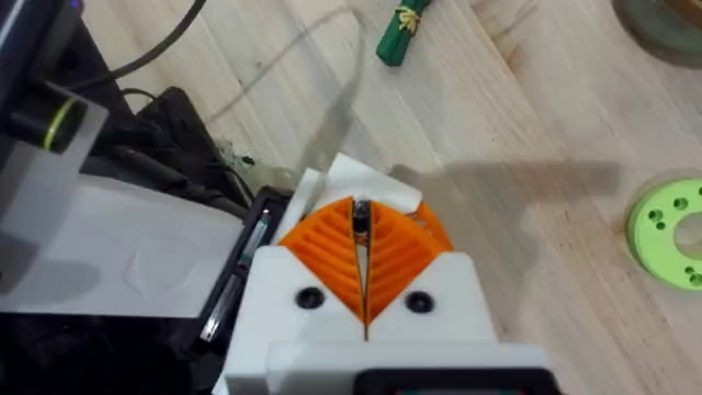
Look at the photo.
[INFO] the surface at <456, 173> distance from lens: 37.2 cm.
[INFO] farthest of the surface at <647, 317> and the surface at <87, 288>: The surface at <647, 317>.
[INFO] straight-line distance the surface at <237, 154> to the surface at <496, 283>: 29.0 cm.
[INFO] direct distance the surface at <409, 45>–the surface at <87, 288>: 31.9 cm.
[INFO] depth reading for the surface at <207, 42>: 43.0 cm.
[INFO] the surface at <456, 173> to the surface at <207, 42> dist: 29.6 cm.
[INFO] range to the surface at <496, 283>: 36.8 cm.
[INFO] camera depth of the surface at <409, 45>: 37.6 cm.
